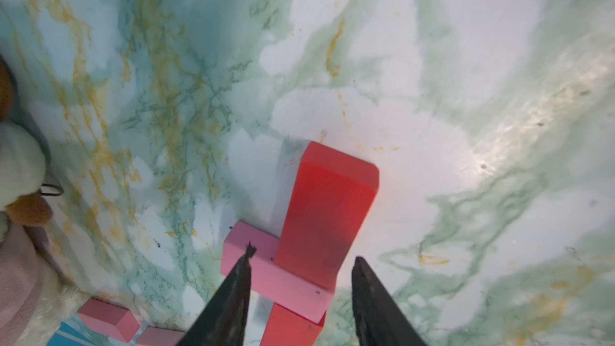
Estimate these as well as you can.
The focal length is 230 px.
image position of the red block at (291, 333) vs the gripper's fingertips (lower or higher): lower
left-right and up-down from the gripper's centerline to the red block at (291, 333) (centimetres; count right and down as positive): [-0.3, 6.5]
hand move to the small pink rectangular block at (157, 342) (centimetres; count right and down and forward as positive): [-13.1, 16.6, 4.9]
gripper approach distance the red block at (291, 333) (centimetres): 0.8
